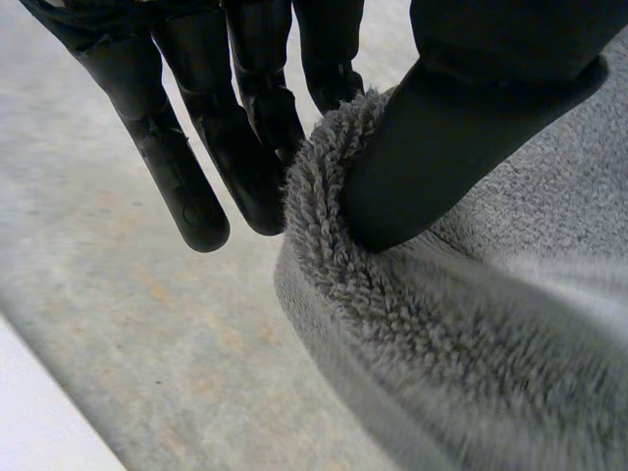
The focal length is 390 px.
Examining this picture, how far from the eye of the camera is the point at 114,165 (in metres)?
0.740

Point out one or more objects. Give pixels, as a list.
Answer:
- towel (471, 325)

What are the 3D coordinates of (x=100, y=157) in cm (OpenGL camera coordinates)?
(-41.6, 15.8, -74.2)

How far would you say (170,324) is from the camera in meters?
0.693

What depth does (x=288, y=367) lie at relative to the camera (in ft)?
2.283

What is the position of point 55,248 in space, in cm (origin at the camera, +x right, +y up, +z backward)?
(-47.9, -1.8, -70.4)

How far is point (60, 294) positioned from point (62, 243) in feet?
0.308

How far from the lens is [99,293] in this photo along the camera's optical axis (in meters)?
0.695

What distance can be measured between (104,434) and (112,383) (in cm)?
8.4

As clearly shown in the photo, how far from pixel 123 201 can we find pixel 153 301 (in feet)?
0.657

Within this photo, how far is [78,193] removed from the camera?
72.6 cm

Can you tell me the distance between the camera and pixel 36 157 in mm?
734

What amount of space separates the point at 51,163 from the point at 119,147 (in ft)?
0.422

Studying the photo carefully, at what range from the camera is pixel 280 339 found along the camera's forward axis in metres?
0.703

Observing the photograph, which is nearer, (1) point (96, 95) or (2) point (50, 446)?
(2) point (50, 446)

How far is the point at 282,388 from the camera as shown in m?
0.689
